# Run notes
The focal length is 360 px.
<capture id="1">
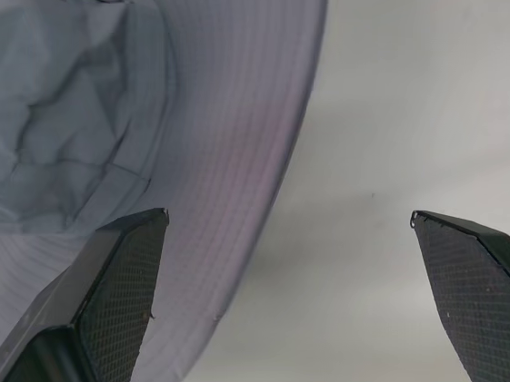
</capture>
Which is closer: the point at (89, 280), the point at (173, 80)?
point at (89, 280)
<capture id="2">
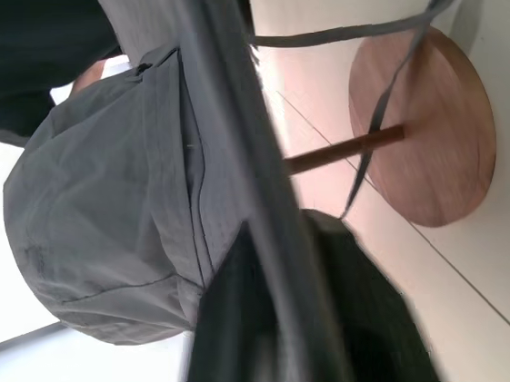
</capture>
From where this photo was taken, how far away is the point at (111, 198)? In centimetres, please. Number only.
15.6
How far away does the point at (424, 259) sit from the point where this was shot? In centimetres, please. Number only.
29.0
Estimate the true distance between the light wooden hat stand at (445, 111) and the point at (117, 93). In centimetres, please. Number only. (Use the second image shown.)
17.6
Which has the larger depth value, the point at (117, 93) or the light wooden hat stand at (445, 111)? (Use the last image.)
light wooden hat stand at (445, 111)
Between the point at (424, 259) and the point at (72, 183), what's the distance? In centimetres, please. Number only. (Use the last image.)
26.2
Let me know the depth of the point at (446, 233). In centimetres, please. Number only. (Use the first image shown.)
8.6
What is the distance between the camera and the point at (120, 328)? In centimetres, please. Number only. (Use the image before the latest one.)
7.0
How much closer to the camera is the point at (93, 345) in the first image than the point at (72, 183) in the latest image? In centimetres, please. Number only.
10.4
